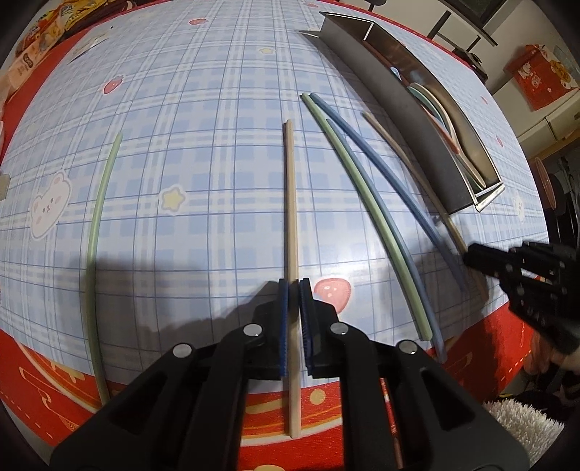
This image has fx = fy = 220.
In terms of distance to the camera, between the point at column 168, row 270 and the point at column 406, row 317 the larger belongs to the point at column 406, row 317.
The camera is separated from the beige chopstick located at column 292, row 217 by 5 in.
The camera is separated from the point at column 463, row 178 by 5 in.
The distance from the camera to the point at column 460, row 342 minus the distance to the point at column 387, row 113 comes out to -2 in.
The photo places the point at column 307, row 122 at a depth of 6 in.
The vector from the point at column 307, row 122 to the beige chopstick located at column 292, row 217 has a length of 3 in.
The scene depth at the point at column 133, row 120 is 5 in.
